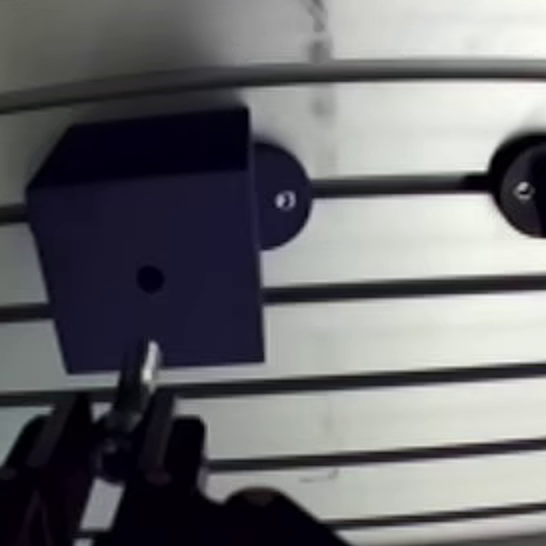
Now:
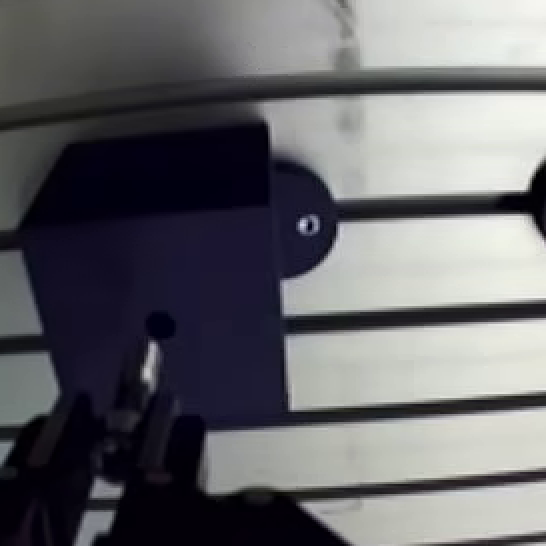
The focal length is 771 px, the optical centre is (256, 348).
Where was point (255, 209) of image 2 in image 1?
[236, 173]
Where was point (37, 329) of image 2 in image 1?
[43, 297]
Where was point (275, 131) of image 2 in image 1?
[254, 115]
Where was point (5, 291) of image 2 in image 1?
[12, 261]
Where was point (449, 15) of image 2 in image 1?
[411, 10]
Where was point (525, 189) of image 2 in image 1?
[484, 169]
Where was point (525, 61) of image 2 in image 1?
[482, 52]
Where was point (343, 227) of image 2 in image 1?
[316, 203]
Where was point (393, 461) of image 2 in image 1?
[367, 429]
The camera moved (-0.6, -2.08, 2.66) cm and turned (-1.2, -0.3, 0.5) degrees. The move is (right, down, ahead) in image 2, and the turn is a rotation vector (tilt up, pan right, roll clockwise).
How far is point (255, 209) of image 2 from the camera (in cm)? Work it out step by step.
Same point in image 1: (236, 173)
Lens distortion: small
With the camera's turn undone = (236, 173) rotated by (1.2, 0.3, -0.5) degrees = (238, 156)
Parallax in y = 156 - 209 = -53 px
Pixels from centre = 156 - 348 = -192 px
Depth = (focal length * move down - pixels from centre * move ahead) / parallax = (771 * (-2.08) - (-192) * 2.66) / (-53) = (-1603.68 - (-510.72)) / (-53) = -1092.96 / (-53) = 20.6 cm
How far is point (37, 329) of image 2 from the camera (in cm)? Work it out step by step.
Same point in image 1: (43, 297)
Lens distortion: too large to triangulate
Depth by eye ~ 31.6 cm
